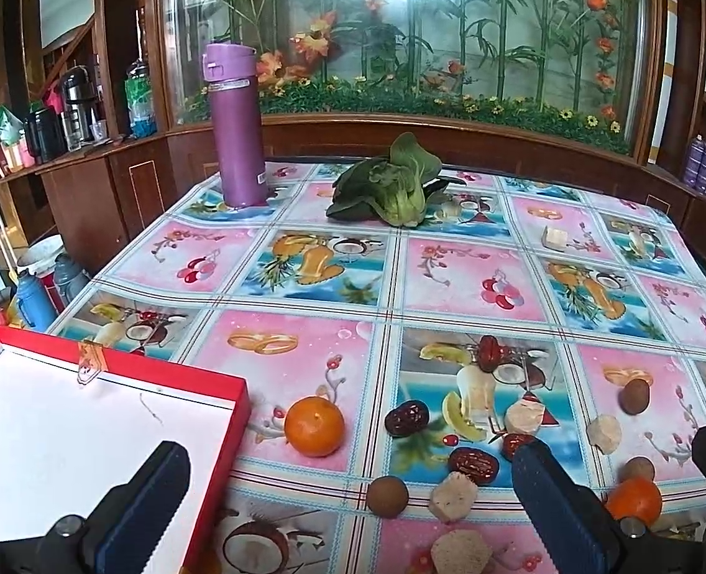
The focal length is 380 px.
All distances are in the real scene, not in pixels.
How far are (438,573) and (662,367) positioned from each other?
26.7 centimetres

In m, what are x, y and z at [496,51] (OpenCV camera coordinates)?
(0.489, -0.833, 1.076)

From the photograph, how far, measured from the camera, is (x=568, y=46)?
1017mm

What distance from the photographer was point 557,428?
0.679 feet

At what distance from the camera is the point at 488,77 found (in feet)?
3.718

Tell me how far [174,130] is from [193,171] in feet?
0.596

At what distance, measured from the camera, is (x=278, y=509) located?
0.551 ft

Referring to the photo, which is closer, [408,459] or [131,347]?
[408,459]

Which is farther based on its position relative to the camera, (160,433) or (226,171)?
(226,171)

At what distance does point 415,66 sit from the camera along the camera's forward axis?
1144mm

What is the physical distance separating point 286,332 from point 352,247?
5.52 inches

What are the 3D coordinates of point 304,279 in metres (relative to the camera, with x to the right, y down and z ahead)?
(-0.043, -0.007, 0.341)

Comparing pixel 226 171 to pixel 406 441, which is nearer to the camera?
pixel 406 441

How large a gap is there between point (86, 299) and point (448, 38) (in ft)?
4.237

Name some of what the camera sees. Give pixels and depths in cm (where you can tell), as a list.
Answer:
- fruit-print tablecloth (465,275): 35.1 cm
- red-rimmed white tray (5,456)
- green leafy vegetable (391,187): 39.7 cm
- purple bottle (233,125): 43.1 cm

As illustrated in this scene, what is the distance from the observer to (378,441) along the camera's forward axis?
204 mm

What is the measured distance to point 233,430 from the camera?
18.2 cm

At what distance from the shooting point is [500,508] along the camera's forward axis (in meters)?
0.166
